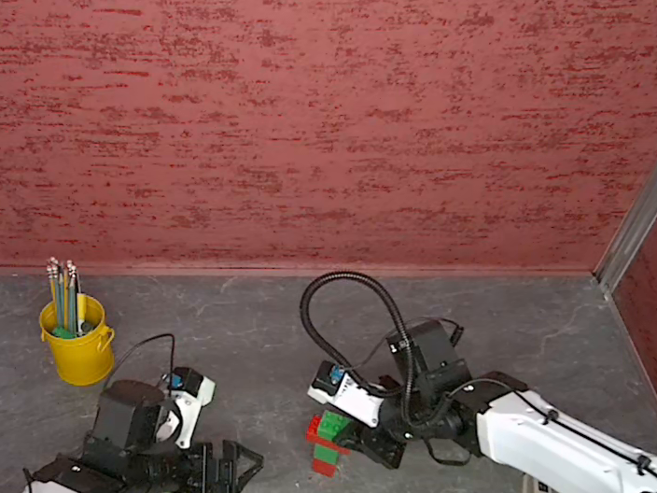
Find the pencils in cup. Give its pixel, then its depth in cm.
(65, 296), 100.8 cm
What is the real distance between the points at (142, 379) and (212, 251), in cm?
28.6
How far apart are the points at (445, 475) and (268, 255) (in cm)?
50.3
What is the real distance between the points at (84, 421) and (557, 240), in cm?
87.5
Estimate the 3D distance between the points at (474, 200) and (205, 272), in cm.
49.1
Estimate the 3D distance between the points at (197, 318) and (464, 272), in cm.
51.1
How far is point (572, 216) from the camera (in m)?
1.17
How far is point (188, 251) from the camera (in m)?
1.23
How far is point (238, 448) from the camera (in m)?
0.77
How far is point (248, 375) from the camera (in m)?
1.09
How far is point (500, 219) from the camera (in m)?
1.17
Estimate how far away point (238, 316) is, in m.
1.18
